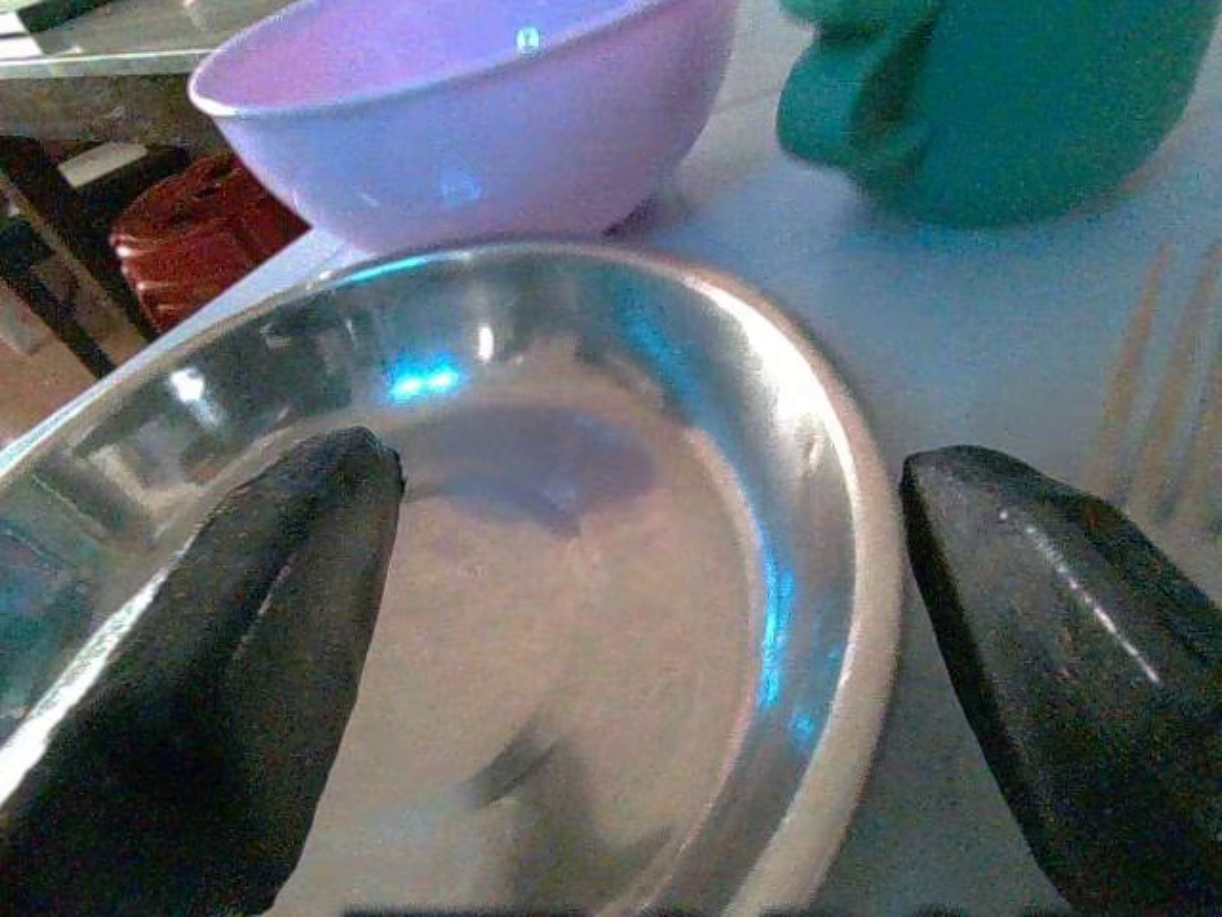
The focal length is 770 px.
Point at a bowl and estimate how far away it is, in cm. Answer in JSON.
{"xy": [476, 117], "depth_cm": 15.9}
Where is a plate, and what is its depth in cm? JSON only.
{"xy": [575, 575], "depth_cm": 13.4}
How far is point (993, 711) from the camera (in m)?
0.074
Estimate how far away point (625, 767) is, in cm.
10.7
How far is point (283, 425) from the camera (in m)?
0.181
